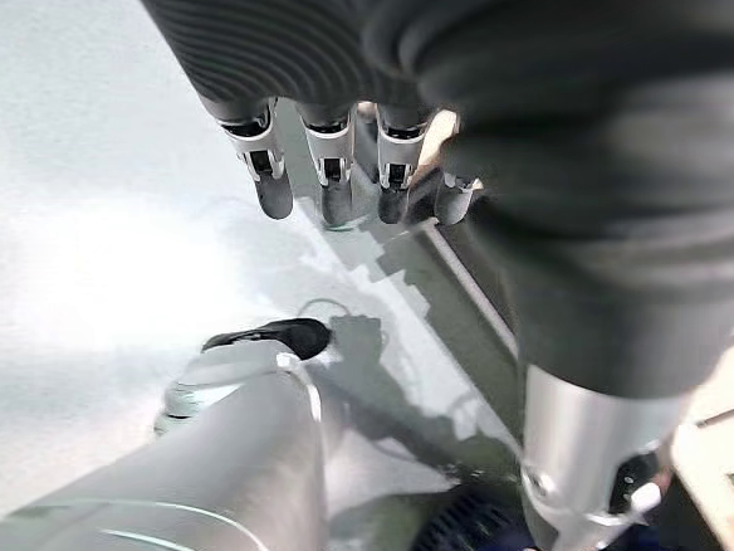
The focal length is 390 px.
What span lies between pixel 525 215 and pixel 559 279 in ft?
0.04

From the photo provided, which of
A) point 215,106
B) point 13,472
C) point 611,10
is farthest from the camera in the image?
point 13,472

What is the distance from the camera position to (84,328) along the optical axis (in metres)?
0.59

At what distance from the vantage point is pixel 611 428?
0.07 meters

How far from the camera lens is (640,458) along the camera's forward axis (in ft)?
0.23

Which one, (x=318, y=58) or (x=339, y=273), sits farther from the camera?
(x=339, y=273)

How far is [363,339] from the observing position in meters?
0.67

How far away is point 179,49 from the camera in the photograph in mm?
81

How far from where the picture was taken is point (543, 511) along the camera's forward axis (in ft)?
0.29

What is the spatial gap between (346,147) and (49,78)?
2.333ft

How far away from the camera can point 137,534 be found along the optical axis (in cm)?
9.3

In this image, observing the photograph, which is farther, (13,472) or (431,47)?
(13,472)

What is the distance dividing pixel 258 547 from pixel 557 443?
8.6cm

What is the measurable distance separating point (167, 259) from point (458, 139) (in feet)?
2.12

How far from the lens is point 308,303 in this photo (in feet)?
2.16

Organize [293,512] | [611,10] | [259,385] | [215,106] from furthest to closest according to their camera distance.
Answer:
1. [259,385]
2. [293,512]
3. [215,106]
4. [611,10]

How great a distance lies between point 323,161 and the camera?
6.46 inches

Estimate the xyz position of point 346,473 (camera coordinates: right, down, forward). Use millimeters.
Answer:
(-36, 334, 636)

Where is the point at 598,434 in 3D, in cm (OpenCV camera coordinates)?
(4.2, 2.9, 7.0)

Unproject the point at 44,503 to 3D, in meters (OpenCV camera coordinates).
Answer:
(-0.092, 0.065, 0.106)

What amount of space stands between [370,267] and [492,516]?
1.369 feet

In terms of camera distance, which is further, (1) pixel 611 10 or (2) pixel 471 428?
(2) pixel 471 428

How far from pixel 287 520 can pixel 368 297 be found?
55.3 cm
